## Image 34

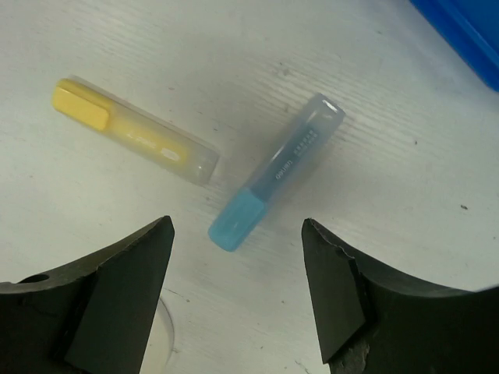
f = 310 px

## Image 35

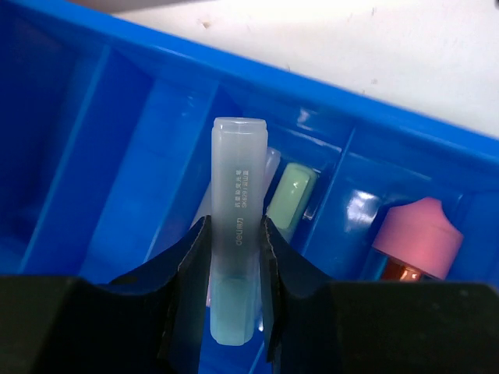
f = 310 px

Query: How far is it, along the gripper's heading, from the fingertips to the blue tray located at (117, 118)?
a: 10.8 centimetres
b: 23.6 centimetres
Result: a: 10.8 centimetres
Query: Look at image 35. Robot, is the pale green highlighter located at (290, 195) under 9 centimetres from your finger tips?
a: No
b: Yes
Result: b: Yes
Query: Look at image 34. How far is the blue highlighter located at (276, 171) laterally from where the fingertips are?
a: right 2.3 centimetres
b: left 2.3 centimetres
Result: a: right 2.3 centimetres
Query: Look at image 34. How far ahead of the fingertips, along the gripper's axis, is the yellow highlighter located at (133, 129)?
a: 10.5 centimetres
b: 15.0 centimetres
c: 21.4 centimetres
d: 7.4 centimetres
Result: d: 7.4 centimetres
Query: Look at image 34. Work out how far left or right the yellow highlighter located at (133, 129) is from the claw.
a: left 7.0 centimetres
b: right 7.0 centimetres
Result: a: left 7.0 centimetres
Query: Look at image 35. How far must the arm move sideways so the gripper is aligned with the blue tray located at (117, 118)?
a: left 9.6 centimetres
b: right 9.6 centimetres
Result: a: left 9.6 centimetres
